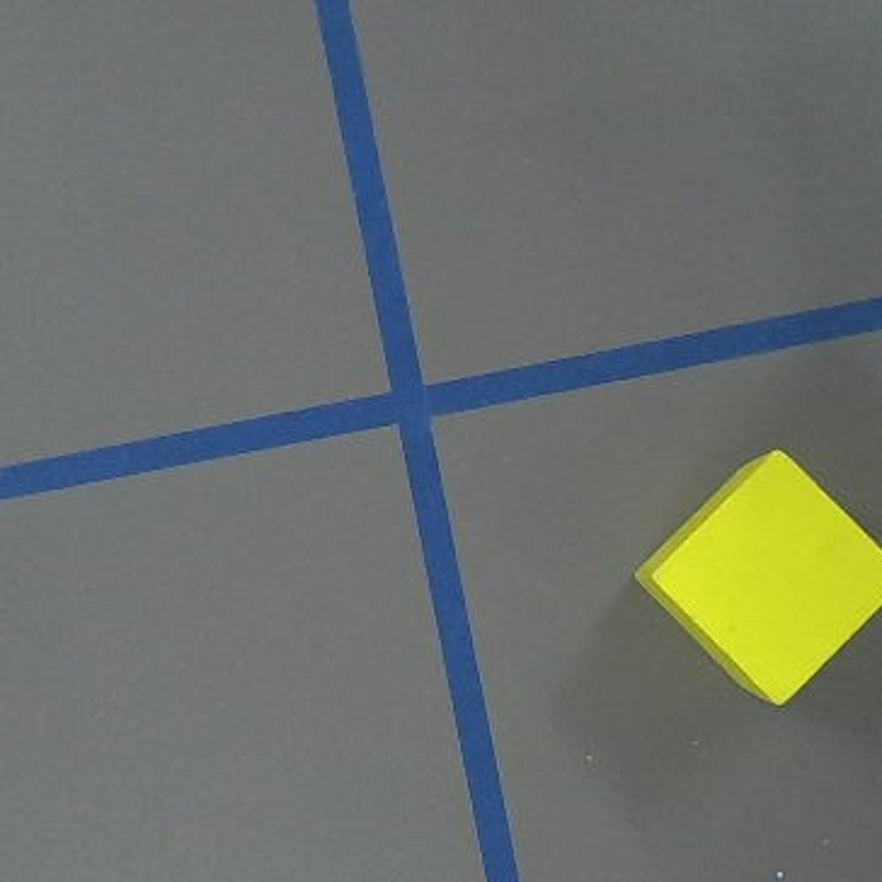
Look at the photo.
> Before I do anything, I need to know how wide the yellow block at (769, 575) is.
5.2 cm
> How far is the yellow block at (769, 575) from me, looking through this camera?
29.8 cm
